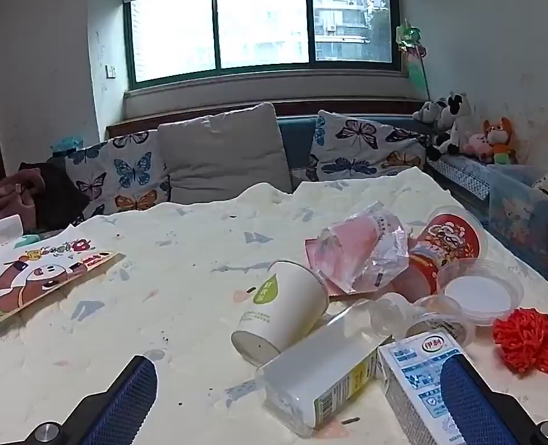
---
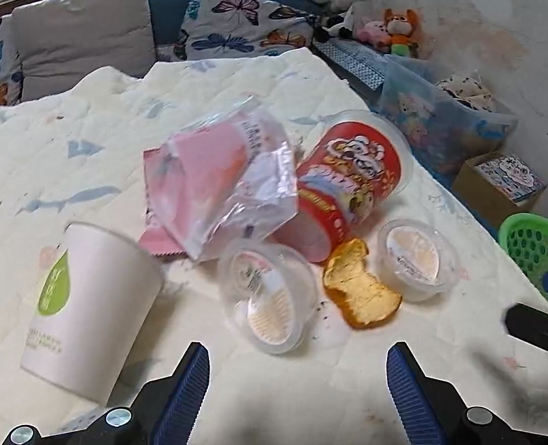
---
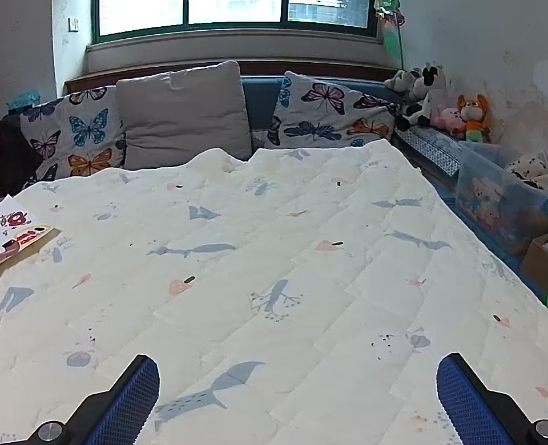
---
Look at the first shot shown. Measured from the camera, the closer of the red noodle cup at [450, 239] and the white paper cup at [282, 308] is the white paper cup.
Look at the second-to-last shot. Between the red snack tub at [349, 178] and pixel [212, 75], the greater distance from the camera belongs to pixel [212, 75].
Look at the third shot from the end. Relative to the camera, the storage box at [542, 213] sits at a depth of 35.1 inches.
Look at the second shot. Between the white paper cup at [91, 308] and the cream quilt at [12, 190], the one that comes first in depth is the white paper cup.
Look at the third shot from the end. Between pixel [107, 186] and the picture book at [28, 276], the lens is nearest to the picture book at [28, 276].
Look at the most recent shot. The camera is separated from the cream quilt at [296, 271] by 14.8 inches.
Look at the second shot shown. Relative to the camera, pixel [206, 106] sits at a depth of 17.3 inches.
